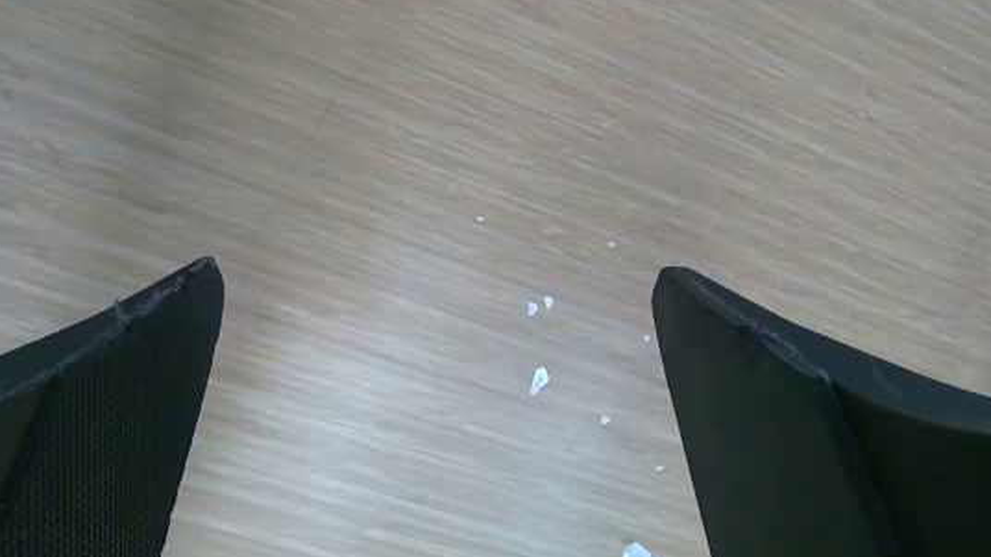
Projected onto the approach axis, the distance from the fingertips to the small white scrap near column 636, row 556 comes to 0.9 in.
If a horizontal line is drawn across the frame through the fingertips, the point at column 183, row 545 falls below it.
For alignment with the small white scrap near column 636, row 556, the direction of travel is right.
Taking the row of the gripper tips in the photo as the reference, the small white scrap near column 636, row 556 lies below it.
